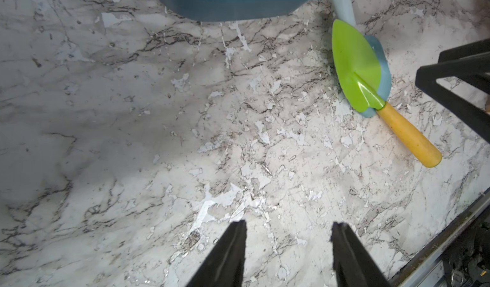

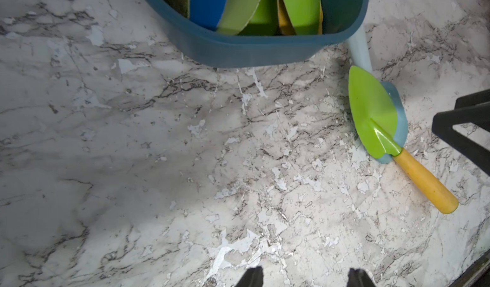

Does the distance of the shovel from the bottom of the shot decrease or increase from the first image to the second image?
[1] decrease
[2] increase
1
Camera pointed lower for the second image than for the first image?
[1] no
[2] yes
1
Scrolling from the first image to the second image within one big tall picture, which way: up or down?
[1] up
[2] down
1
